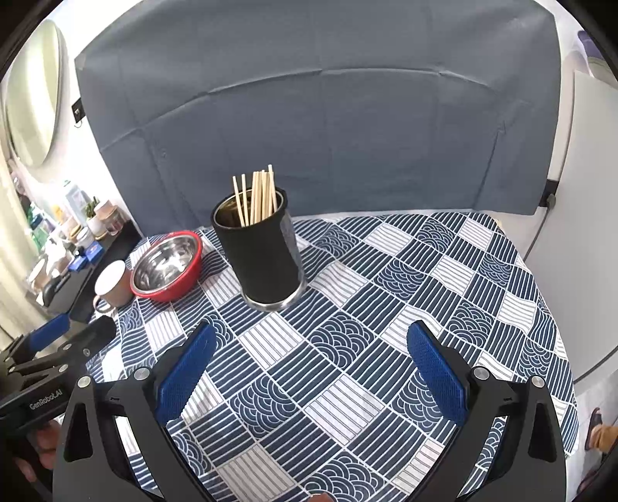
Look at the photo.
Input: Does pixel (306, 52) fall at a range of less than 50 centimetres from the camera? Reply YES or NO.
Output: YES
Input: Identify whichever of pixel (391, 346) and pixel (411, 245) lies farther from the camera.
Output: pixel (411, 245)
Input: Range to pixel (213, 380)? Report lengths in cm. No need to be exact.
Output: roughly 30 centimetres
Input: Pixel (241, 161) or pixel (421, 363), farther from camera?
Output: pixel (241, 161)
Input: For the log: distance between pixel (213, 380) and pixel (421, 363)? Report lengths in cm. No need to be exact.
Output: roughly 31 centimetres
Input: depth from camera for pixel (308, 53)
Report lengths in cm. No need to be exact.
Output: roughly 29 centimetres
